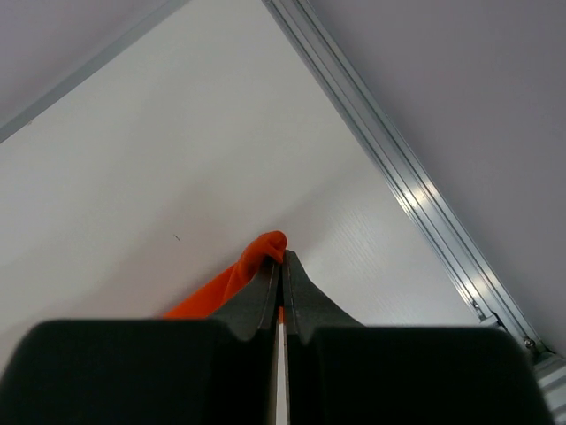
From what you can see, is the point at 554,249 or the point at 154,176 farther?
the point at 154,176

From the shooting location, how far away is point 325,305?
3.40 inches

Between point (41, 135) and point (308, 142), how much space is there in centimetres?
44.2

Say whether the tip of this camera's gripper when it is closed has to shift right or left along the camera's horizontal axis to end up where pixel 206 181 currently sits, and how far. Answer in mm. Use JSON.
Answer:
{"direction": "left", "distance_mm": 117}

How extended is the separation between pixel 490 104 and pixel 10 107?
2.171ft

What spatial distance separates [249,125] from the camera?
51.8 centimetres

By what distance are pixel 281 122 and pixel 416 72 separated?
0.20m

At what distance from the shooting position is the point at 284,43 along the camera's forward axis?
0.52m

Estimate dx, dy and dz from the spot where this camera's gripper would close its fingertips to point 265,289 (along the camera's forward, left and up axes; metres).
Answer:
(-0.051, 0.004, -0.003)

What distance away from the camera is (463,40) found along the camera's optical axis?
284 mm

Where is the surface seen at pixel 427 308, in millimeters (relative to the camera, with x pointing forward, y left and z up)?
(487, -204, -128)

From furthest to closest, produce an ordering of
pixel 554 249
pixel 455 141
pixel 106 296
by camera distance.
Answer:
1. pixel 106 296
2. pixel 455 141
3. pixel 554 249

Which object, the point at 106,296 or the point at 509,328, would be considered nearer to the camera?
the point at 509,328

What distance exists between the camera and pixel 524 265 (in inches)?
16.26

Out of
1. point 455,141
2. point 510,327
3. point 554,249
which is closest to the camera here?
point 554,249

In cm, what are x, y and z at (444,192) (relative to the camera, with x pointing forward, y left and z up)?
(49.0, -23.0, 3.7)

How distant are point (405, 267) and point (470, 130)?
0.21 metres

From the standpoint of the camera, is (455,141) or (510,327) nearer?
(455,141)

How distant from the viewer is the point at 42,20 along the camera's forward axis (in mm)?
448

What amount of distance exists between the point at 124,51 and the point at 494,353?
659 millimetres

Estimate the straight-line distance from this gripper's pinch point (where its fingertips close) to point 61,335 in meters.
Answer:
0.12

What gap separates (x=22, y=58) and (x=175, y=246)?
13.36 inches

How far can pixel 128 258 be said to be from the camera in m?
0.54

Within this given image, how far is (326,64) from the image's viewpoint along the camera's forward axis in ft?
1.75

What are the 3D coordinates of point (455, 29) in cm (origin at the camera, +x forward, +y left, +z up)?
(28.6, -14.5, 15.9)

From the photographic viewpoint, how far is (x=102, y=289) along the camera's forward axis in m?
0.54

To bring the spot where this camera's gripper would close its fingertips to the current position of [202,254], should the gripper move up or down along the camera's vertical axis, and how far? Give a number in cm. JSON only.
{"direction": "down", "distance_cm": 3.7}
